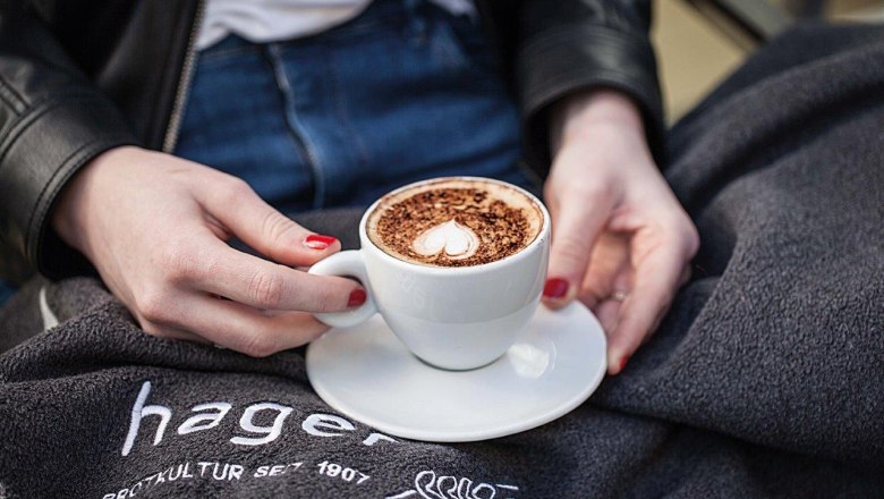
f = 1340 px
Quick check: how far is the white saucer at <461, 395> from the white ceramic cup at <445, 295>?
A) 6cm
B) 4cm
A)
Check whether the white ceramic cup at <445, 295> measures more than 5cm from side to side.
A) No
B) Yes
B)
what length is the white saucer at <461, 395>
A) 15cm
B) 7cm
A)
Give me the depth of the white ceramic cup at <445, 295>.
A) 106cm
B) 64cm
B)
